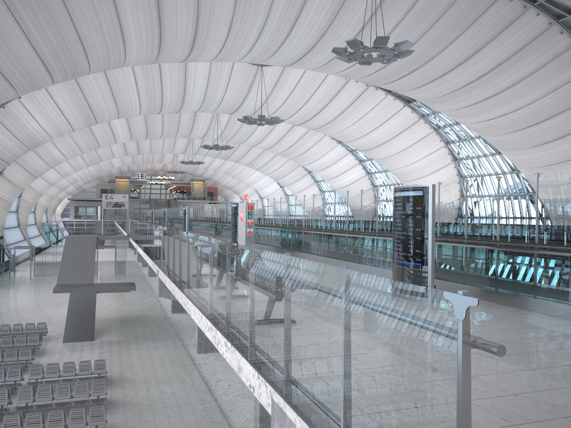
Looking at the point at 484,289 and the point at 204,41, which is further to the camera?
the point at 204,41

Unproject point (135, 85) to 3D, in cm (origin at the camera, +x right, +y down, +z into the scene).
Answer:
(-1266, -1084, 4220)

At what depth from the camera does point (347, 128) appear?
173ft

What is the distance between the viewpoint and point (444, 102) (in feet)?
126

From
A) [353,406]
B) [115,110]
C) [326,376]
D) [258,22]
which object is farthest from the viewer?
[115,110]

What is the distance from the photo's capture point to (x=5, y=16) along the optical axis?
2257 centimetres

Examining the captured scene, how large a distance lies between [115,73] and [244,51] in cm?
1393

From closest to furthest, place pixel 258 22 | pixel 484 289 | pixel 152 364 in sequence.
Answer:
1. pixel 484 289
2. pixel 152 364
3. pixel 258 22

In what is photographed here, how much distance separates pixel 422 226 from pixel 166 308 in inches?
1135

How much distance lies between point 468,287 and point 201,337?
1686 cm

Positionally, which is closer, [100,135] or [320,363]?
[320,363]

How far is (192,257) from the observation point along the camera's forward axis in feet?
25.4

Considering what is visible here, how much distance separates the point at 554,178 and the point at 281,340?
7239 millimetres

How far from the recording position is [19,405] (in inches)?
650

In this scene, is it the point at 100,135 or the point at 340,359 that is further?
the point at 100,135

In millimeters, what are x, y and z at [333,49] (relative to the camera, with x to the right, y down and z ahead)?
(2333, -7932, 24205)

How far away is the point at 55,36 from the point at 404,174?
40969mm

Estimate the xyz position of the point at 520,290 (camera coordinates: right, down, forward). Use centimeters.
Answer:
(358, 116, 766)

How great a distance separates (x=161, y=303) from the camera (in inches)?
1424

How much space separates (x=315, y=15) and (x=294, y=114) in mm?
22321

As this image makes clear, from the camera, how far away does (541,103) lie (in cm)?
3499

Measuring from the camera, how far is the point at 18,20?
2305 centimetres

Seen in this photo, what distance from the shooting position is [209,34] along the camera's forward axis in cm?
2870
